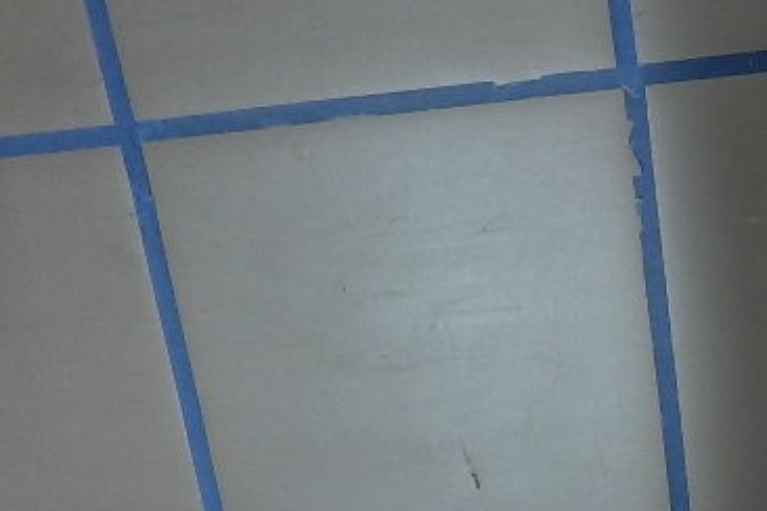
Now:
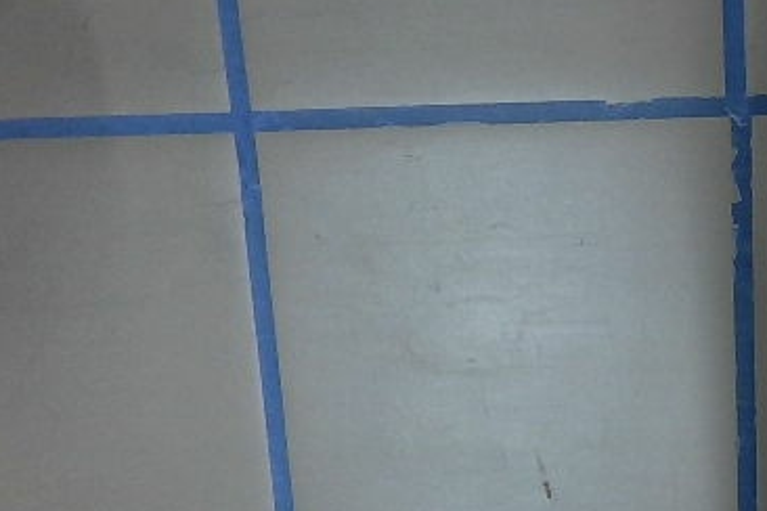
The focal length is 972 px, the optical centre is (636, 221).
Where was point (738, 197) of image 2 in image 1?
[639, 170]
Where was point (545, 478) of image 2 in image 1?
[473, 469]
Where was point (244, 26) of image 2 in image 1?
[116, 34]
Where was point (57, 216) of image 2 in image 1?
out of view
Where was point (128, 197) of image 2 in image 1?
[21, 219]
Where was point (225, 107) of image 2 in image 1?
[107, 120]
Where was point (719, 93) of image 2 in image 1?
[610, 64]
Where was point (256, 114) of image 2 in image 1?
[140, 124]
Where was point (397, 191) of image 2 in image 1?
[291, 192]
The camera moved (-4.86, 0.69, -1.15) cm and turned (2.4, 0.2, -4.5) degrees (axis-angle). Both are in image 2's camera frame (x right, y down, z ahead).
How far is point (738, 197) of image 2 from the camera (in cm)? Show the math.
Match in image 1: (639, 170)
Lens distortion: small
Corrected for the turn = (639, 170) rotated by (-2.4, -0.2, 4.5) degrees = (638, 211)
Parallax in x = 638 - 738 = -100 px
Pixels from centre = 638 - 636 = 2 px
Depth = (focal length × move right - pixels from centre × move ahead) / parallax = (972 × (-4.86) - 2 × (-1.15)) / (-100) = (-4723.92 - (-2.3)) / (-100) = -4721.62 / (-100) = 47.2 cm
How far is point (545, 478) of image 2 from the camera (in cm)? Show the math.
Match in image 1: (473, 469)
Lens distortion: small
Corrected for the turn = (473, 469) rotated by (-2.4, -0.2, 4.5) degrees = (447, 499)
Parallax in x = 447 - 545 = -98 px
Pixels from centre = 447 - 636 = -189 px
Depth = (focal length × move right - pixels from centre × move ahead) / parallax = (972 × (-4.86) - (-189) × (-1.15)) / (-98) = (-4723.92 - 217.35) / (-98) = -4941.27 / (-98) = 50.4 cm
